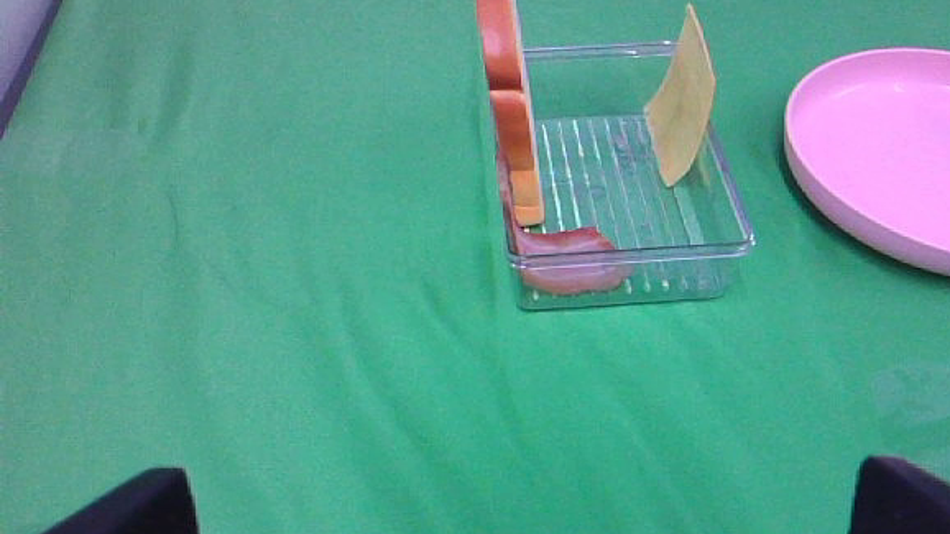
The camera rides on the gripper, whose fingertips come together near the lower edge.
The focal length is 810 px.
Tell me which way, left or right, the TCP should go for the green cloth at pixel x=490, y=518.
Left
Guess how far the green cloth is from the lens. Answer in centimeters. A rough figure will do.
38 centimetres
